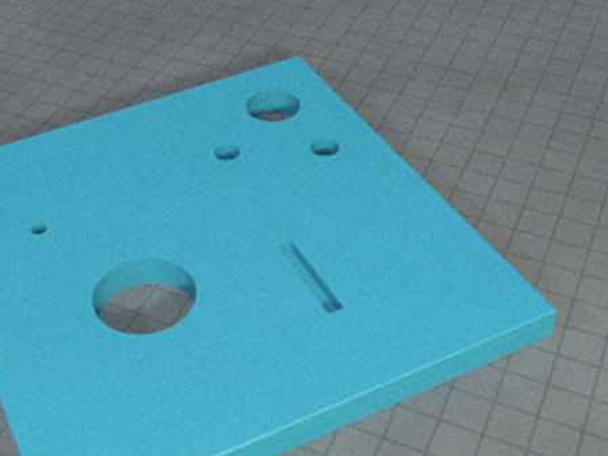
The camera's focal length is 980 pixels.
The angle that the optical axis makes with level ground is 43 degrees.
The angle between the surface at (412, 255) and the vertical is 90 degrees.
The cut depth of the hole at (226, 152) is 0.006 m.
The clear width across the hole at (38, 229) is 0.005 m.
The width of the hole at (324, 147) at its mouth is 0.010 m.
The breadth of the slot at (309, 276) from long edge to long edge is 0.005 m.
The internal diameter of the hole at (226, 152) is 0.009 m.
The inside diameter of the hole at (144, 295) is 0.030 m.
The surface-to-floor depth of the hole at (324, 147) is 0.007 m.
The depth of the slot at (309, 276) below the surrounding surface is 0.004 m.
